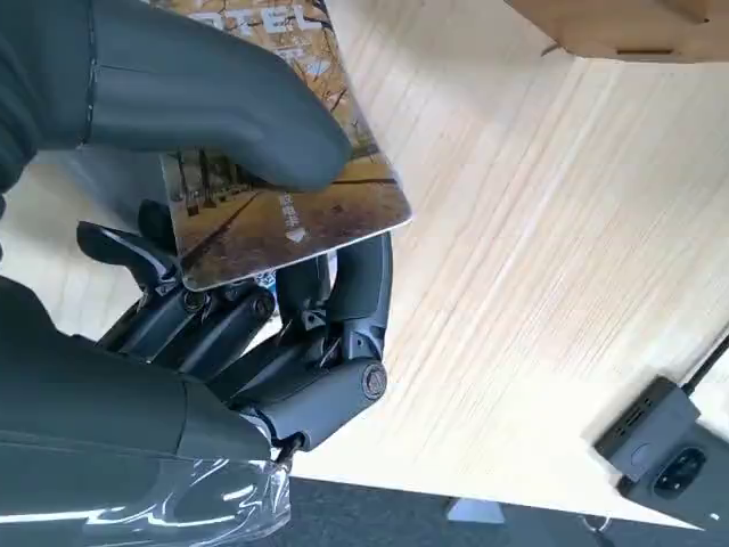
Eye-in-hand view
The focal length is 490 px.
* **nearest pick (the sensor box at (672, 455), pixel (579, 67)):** Pixel (579, 67)
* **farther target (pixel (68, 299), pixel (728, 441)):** Pixel (728, 441)
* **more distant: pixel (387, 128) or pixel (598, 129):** Pixel (598, 129)
